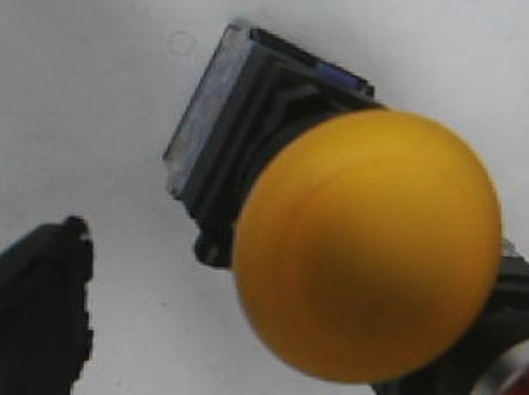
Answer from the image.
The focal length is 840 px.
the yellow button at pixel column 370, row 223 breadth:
3.8 cm.
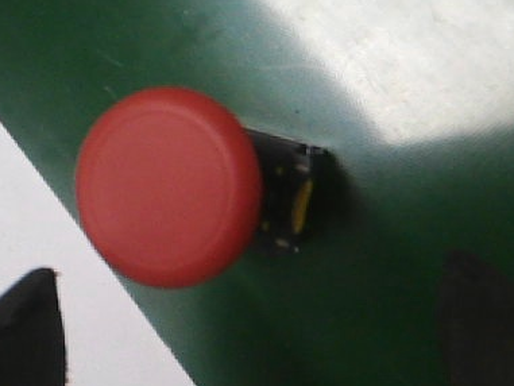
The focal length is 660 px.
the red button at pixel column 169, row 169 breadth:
3.4 cm.
